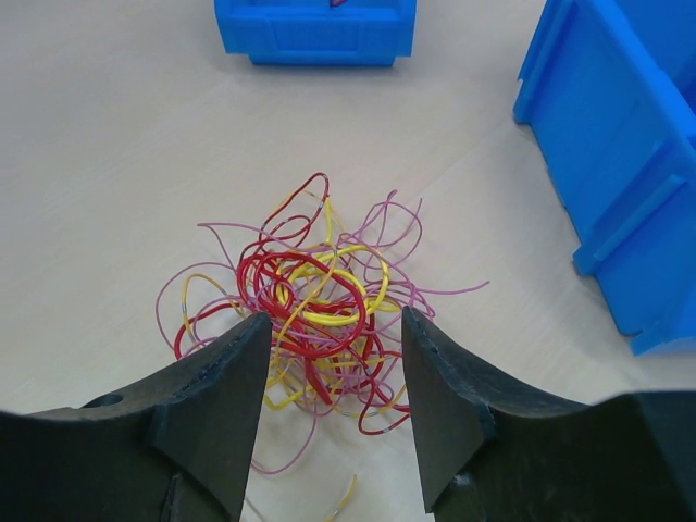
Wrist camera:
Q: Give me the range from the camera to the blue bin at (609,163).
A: Approximately 24.0cm
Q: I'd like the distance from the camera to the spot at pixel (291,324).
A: Approximately 20.5cm
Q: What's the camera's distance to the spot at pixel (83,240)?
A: Approximately 29.3cm
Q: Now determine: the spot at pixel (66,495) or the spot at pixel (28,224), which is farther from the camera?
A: The spot at pixel (28,224)
